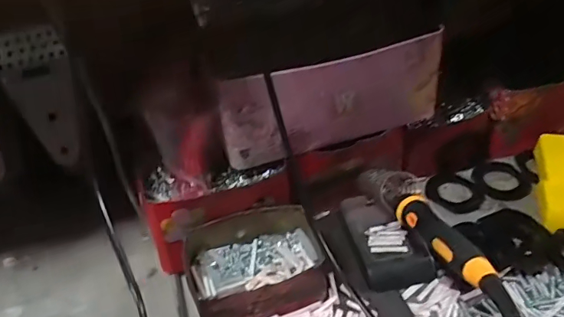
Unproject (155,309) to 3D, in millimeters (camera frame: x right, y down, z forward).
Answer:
(-112, 135, 406)

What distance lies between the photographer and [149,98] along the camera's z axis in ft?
1.428

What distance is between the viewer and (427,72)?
41.2 centimetres

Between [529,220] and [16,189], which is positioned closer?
[529,220]

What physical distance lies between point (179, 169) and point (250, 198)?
69 millimetres

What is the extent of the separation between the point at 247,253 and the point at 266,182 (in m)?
0.067

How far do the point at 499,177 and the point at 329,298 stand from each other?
0.784 feet

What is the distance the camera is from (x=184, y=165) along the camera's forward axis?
1.327ft

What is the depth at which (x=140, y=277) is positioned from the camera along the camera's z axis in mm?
429

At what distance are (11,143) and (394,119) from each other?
14.98 inches

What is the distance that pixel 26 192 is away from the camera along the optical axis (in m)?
0.469

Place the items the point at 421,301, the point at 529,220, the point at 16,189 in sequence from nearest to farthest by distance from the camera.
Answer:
the point at 421,301 → the point at 529,220 → the point at 16,189

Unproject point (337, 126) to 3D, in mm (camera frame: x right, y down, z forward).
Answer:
(49, -28, 404)

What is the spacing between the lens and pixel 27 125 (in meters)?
0.462

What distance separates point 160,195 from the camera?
0.418 m

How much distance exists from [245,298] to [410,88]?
0.235 meters

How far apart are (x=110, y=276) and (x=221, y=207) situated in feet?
0.426

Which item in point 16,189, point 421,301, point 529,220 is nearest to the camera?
point 421,301

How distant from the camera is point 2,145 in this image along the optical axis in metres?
0.458

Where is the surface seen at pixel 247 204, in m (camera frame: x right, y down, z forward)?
(-0.030, 0.041, 0.408)

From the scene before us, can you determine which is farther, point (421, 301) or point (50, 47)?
point (50, 47)

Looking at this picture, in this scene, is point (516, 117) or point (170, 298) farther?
point (516, 117)

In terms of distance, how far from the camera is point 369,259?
1.340 ft
